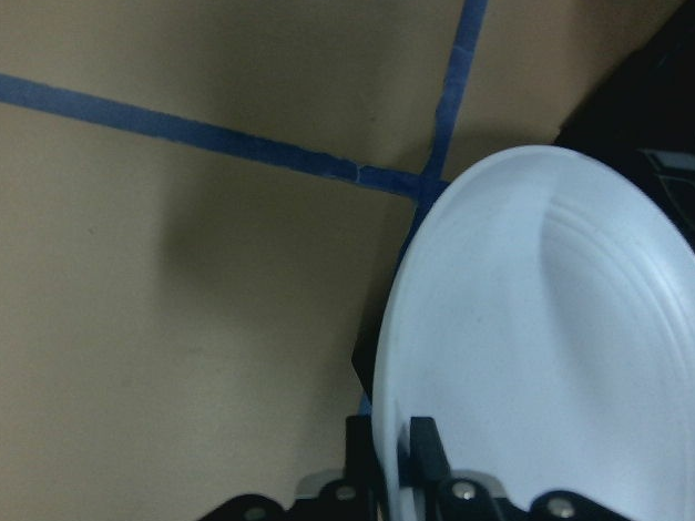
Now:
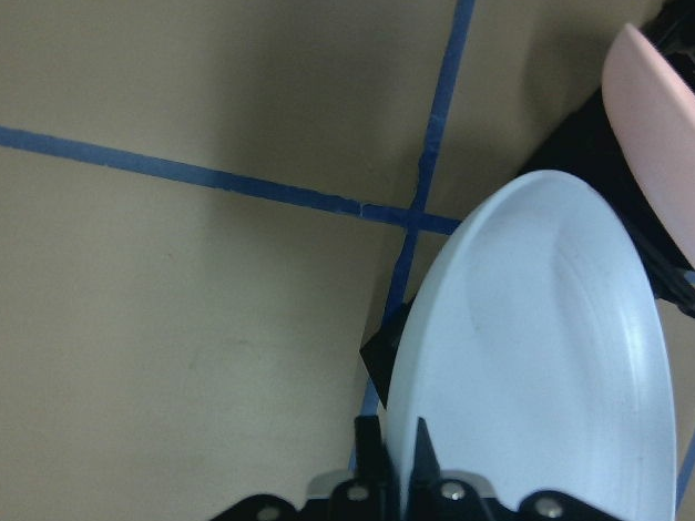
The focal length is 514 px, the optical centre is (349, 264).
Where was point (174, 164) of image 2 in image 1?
[95, 101]
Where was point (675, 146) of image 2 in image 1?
out of view
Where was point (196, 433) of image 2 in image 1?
[133, 470]
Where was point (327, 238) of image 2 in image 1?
[311, 212]
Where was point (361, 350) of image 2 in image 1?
[353, 359]
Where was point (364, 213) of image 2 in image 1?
[361, 178]
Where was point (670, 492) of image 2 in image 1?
out of view
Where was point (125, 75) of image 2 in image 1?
out of view
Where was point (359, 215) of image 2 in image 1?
[355, 181]
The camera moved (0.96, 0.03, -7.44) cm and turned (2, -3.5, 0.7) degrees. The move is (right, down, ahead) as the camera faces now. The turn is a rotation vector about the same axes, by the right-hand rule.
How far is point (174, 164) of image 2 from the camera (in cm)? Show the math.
Same point in image 1: (95, 101)
Lens distortion: small
Corrected for the turn = (95, 101) rotated by (-2, 3.5, -0.7) degrees = (134, 128)
Disparity in x = 134 - 174 = -40 px
Pixels from centre = 134 - 349 = -215 px
Depth = (focal length * move right - pixels from centre * move ahead) / disparity = (514 * 0.96 - (-215) * (-7.44)) / (-40) = (493.44 - 1599.6) / (-40) = -1106.16 / (-40) = 27.7 cm
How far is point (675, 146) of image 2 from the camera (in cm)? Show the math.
Same point in image 1: out of view, so can't triangulate
Estimated depth ~ 17.3 cm
